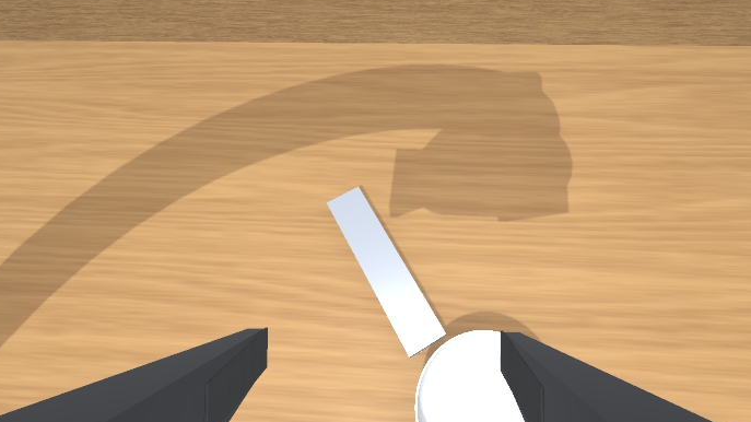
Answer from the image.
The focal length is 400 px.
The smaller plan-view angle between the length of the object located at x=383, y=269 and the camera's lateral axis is 62 deg.
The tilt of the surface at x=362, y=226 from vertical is 90 deg.
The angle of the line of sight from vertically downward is 27 deg.
